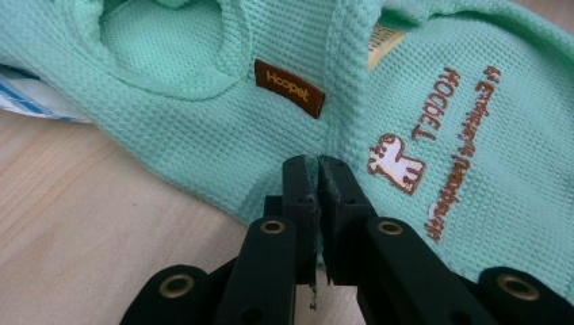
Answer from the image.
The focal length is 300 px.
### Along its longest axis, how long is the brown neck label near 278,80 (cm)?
2.8

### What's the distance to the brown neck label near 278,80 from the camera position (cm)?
10.1

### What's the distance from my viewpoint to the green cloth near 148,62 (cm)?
10.5

